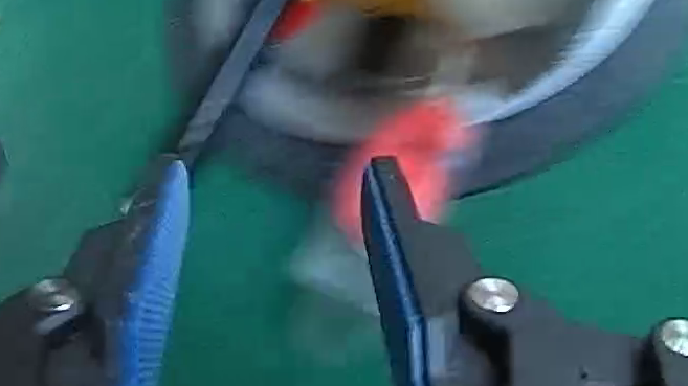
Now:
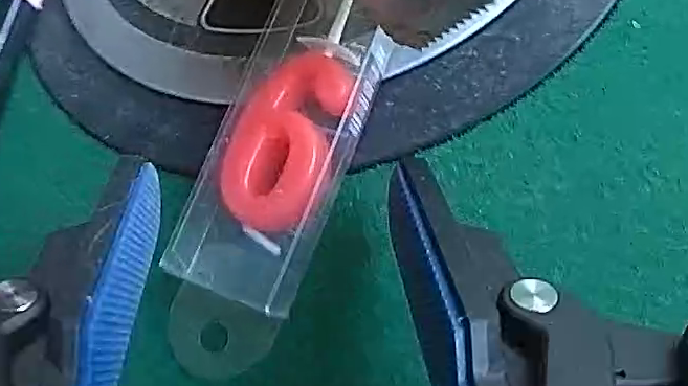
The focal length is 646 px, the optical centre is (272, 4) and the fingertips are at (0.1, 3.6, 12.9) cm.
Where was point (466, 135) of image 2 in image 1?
[542, 174]
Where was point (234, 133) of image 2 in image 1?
[350, 168]
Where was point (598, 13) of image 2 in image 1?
[657, 68]
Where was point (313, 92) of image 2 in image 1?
[417, 134]
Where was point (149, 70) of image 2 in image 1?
[280, 117]
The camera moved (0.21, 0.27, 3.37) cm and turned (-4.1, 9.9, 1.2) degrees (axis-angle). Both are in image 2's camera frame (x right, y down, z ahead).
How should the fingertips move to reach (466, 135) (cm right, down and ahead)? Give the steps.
In image 1: (542, 174)
Lens distortion: too large to triangulate
Estimated depth ~ 14.0 cm
Right of the camera ~ 4.4 cm
Down from the camera ~ 3.0 cm
Offset = (right, down, depth) - fingertips = (4.4, 3.0, 14.0) - (0.1, 3.6, 12.9) = (4.3, -0.6, 1.1) cm
Between the fingers? maybe
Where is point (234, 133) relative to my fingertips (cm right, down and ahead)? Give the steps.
In image 1: (350, 168)
Lens distortion: too large to triangulate
Estimated depth ~ 15.5 cm
Right of the camera = (x - centre x) * depth / focal length = (234 - 272) * 15.5 / 646 = -0.9 cm
Down from the camera = (y - centre y) * depth / focal length = (133 - 4) * 15.5 / 646 = 3.1 cm
Offset = (right, down, depth) - fingertips = (-0.9, 3.1, 15.5) - (0.1, 3.6, 12.9) = (-1.0, -0.5, 2.6) cm
Between the fingers? no
